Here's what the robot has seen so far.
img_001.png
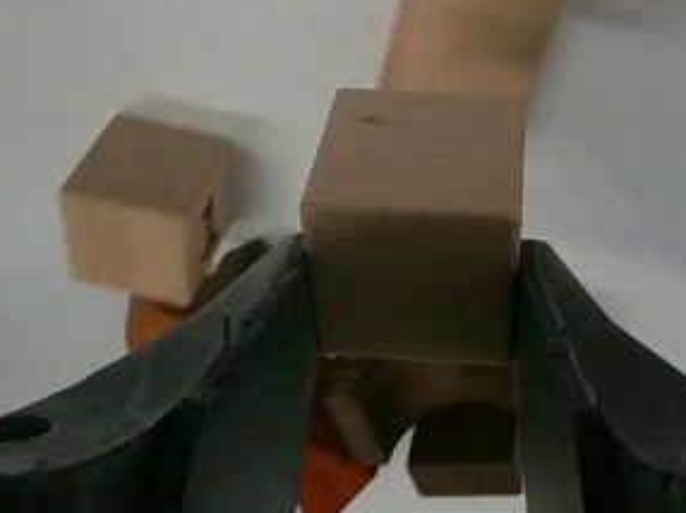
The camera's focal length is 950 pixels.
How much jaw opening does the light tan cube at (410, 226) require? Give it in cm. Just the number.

2.9

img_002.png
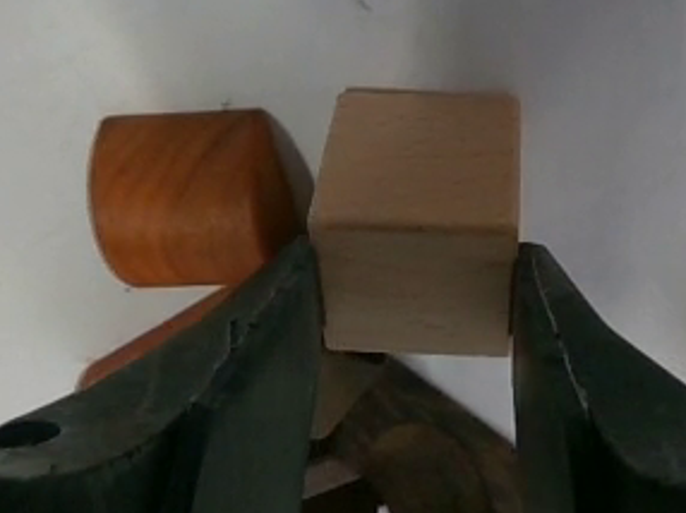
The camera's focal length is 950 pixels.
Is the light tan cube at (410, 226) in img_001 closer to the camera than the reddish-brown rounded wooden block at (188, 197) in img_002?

Yes.

